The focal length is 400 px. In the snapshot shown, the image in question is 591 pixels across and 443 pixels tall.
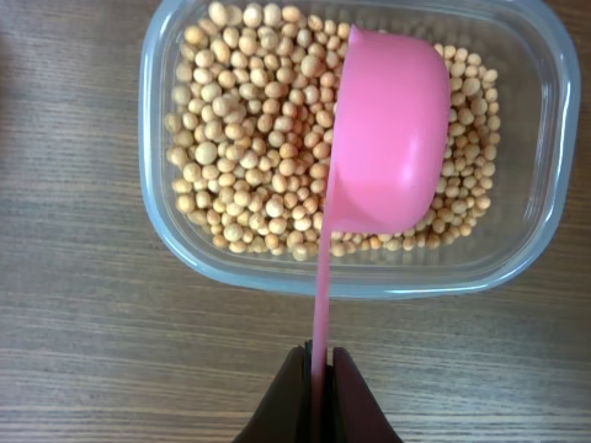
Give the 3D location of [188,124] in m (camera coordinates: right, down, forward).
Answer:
(-0.038, -0.035, 0.146)

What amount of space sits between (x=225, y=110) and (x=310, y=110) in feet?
0.114

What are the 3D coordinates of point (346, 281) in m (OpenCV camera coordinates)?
(0.020, 0.023, 0.153)

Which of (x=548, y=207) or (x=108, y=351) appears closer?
(x=548, y=207)

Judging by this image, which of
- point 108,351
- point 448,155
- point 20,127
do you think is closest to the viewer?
point 448,155

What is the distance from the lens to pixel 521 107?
16.2cm

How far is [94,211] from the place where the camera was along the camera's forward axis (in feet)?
0.717

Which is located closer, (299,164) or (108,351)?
(299,164)

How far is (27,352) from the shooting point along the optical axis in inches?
9.06

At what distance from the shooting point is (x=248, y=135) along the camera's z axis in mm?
150

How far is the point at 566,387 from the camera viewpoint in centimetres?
24.2

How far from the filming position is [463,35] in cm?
15.8

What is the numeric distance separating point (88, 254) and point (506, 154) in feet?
0.712

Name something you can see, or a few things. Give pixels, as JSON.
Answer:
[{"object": "pink scoop", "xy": [388, 135]}, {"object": "clear plastic tub", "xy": [176, 240]}]

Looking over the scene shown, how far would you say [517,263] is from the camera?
0.151 meters

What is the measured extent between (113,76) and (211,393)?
18.2cm

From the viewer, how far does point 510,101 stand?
6.60 inches

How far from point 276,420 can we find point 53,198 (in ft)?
0.668
